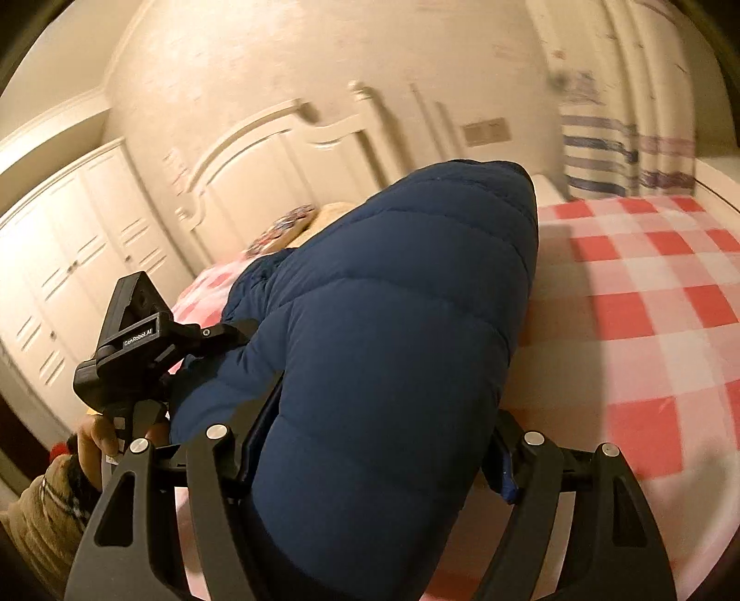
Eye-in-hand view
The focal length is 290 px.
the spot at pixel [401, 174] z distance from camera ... 1037 mm
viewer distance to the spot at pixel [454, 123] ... 875 mm
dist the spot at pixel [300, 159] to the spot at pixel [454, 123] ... 670 mm
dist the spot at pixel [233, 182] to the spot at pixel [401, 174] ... 917 mm
